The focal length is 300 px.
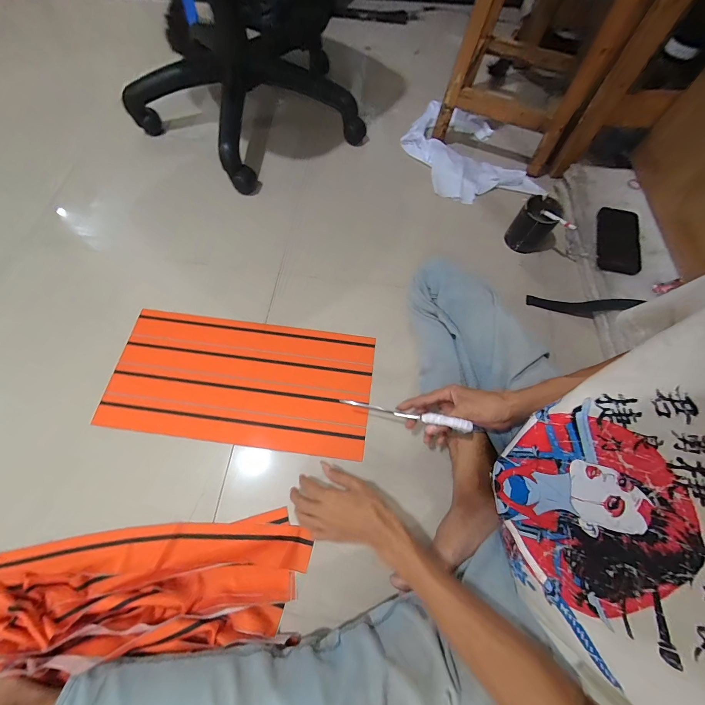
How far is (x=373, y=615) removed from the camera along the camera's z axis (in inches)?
16.36

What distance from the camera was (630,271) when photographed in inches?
25.79

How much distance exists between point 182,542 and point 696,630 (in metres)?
0.576

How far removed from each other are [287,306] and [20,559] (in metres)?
0.611

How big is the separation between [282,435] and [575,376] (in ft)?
1.530

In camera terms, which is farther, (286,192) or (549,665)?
(286,192)

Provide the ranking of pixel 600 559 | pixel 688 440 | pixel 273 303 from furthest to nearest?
pixel 273 303 → pixel 600 559 → pixel 688 440

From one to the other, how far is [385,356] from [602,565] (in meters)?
0.431

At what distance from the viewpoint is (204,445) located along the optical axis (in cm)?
54.8

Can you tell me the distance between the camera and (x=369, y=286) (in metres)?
0.700

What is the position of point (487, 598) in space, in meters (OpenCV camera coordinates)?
(0.174, 0.317, 0.392)

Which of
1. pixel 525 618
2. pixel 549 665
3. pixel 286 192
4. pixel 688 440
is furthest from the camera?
pixel 286 192

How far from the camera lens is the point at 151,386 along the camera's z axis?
57.1 centimetres

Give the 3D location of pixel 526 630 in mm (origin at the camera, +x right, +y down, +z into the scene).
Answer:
(208, 332, 363)

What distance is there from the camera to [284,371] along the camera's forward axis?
0.589 metres

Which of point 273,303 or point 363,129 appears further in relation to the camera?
point 363,129

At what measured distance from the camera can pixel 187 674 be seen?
1.264 ft

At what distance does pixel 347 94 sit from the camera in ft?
2.481

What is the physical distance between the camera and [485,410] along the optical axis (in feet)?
1.388

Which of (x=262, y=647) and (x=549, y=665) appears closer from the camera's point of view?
(x=549, y=665)

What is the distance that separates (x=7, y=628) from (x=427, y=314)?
756 millimetres

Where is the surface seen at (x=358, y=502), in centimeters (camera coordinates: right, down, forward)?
(0.8, 20.7, 41.8)

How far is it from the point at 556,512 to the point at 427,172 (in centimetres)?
82.2
